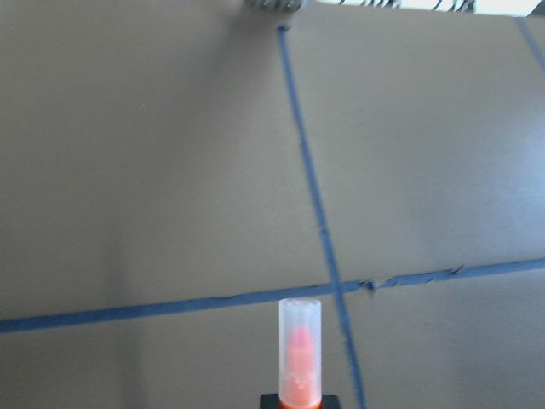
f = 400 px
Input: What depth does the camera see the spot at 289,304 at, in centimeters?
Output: roughly 16.0 cm
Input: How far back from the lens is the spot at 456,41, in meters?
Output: roughly 0.579 m
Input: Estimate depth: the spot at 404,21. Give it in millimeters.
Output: roughly 578 mm
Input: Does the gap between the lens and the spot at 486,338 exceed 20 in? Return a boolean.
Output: false
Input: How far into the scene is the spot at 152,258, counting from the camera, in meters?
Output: roughly 0.349 m
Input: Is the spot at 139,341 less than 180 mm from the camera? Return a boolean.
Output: false
